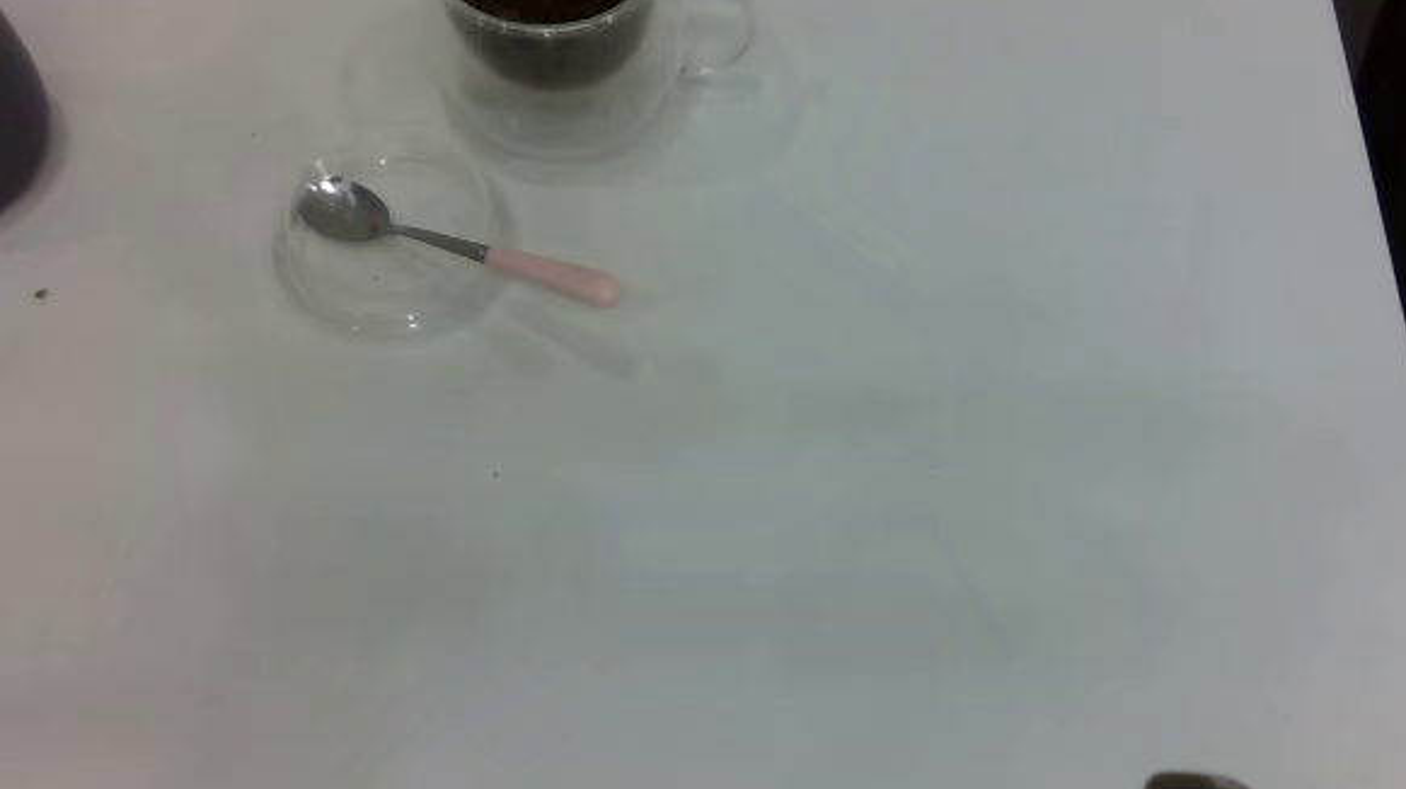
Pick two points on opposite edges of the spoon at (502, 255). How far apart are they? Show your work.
Physical span: about 12.6 cm
Opposite edges: (302, 198), (621, 289)
Span in pixels = sqrt((621 - 302)^2 + (289 - 198)^2) = 332 px
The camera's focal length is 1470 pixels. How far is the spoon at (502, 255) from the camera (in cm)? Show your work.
Depth = focal length * physical span / span in pixels = 1470 * 12.6 / 332 = 55.8 cm
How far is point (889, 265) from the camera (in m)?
0.564
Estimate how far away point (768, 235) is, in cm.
56.8
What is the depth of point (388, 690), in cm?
47.4
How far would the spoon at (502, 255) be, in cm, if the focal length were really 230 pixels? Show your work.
Depth = focal length * physical span / span in pixels = 230 * 12.6 / 332 = 8.7 cm
